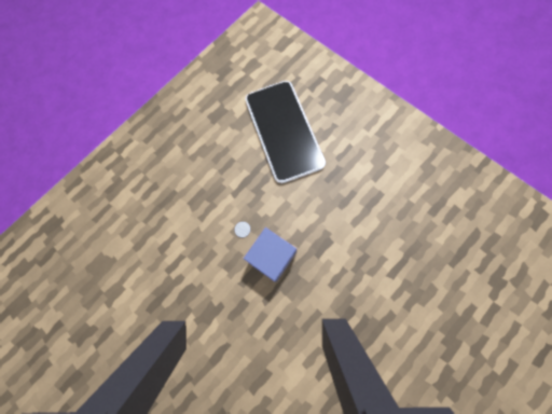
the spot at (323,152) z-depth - 409 mm.
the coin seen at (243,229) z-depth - 388 mm.
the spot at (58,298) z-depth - 383 mm.
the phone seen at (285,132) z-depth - 412 mm.
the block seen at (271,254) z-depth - 334 mm.
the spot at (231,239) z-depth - 387 mm.
